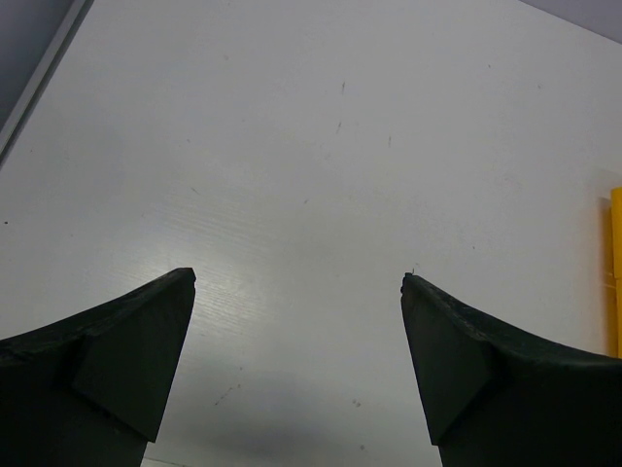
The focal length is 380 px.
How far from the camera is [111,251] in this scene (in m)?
0.360

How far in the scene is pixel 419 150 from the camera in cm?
46.5

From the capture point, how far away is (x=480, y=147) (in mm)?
487

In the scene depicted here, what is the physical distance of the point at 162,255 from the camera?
369mm

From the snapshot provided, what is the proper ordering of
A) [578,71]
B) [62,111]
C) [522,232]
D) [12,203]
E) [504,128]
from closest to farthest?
1. [12,203]
2. [62,111]
3. [522,232]
4. [504,128]
5. [578,71]

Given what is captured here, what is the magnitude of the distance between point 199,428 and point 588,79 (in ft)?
2.276

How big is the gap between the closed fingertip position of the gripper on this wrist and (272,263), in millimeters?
244

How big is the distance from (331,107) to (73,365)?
1.390 feet

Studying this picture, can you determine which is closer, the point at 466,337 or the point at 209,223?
the point at 466,337

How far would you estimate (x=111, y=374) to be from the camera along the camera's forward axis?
3.53 inches

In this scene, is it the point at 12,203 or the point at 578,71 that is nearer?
the point at 12,203

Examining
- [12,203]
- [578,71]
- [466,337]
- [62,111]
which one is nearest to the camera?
[466,337]

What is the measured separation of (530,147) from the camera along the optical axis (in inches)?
19.89

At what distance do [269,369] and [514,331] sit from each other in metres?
0.310

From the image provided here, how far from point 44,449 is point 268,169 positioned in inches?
14.26

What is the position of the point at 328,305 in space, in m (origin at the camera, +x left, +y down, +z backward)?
(-0.017, 0.071, -0.392)

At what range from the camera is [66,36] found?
1.344ft

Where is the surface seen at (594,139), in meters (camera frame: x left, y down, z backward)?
(-0.402, -0.138, -0.535)

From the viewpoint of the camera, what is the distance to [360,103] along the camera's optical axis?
0.463 metres

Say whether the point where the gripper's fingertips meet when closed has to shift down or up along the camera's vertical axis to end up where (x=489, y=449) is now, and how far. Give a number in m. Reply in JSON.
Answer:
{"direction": "down", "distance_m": 0.028}

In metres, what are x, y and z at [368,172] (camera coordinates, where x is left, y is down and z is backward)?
(-0.067, -0.074, -0.441)

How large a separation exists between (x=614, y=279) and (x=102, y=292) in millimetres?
593

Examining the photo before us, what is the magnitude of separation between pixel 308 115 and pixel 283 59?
7.8 cm

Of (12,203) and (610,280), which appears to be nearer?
(12,203)

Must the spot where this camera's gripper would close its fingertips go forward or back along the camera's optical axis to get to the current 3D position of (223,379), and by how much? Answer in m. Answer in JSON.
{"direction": "forward", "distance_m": 0.204}

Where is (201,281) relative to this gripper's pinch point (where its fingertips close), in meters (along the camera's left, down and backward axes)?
(0.100, 0.027, -0.222)

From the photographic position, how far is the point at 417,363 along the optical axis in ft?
0.410
